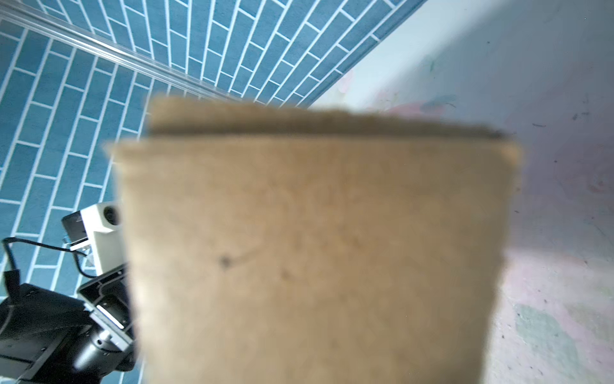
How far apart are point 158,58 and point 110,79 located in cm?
13.3

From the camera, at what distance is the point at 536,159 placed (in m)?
0.206

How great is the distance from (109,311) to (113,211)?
4.49 inches

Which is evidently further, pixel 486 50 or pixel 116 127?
pixel 116 127

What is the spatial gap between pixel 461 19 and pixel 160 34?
632mm

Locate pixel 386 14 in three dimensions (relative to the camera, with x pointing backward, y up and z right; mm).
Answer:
(-410, 332, 140)

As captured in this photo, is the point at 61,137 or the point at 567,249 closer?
the point at 567,249

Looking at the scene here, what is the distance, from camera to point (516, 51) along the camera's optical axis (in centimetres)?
23.6

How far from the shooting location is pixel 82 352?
23.5cm

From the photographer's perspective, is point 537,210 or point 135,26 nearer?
point 537,210

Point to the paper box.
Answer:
(315, 248)

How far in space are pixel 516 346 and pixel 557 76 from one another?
23.8cm

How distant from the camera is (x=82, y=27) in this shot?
0.530 meters

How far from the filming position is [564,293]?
0.176 m

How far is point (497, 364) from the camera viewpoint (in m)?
0.203

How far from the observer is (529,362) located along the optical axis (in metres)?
0.185

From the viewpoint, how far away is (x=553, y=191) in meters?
0.193

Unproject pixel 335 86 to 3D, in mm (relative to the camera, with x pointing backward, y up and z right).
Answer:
(-549, 273, 58)
